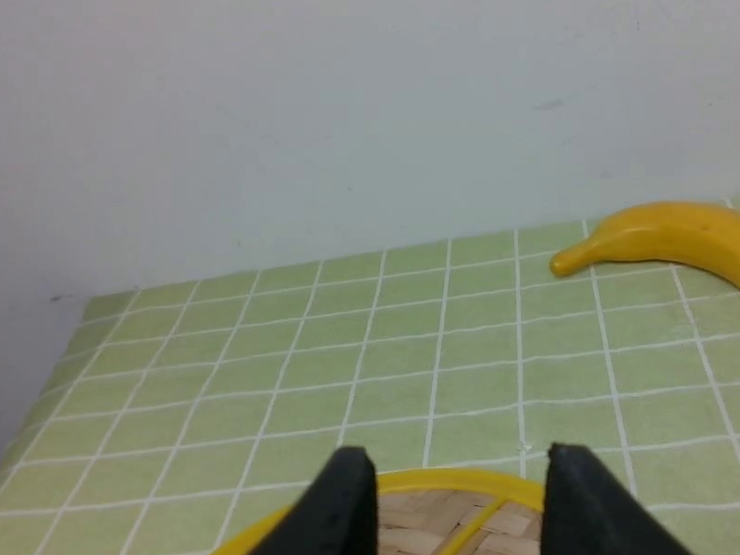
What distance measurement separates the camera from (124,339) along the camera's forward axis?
585mm

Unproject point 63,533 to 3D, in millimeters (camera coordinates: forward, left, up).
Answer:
(426, 151, -127)

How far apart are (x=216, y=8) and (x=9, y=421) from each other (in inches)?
16.17

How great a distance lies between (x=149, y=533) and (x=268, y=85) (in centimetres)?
27.7

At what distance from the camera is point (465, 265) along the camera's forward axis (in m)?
0.55

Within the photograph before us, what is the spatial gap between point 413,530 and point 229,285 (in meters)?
0.34

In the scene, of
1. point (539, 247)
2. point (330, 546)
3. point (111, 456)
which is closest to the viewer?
point (330, 546)

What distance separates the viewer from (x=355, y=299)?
21.77 inches

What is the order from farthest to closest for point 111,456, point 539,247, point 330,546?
point 539,247
point 111,456
point 330,546

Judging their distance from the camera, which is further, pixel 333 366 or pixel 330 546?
pixel 333 366

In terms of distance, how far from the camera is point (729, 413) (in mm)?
371

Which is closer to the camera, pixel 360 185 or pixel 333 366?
pixel 333 366

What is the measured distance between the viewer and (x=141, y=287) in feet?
2.10

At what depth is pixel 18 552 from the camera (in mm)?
423

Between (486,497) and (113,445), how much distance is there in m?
0.25

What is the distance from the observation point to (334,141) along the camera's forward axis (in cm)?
55.2

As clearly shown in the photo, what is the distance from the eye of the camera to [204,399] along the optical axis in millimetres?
499

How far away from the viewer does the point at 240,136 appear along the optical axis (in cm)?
55.9

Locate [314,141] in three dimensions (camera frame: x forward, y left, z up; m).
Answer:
(0.555, 0.036, 0.089)

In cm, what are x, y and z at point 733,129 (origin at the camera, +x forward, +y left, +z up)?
(51.8, -23.0, 9.5)

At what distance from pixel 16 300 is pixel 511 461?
0.44 meters

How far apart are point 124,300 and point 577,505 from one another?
0.58m

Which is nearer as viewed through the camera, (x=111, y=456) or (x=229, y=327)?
(x=111, y=456)
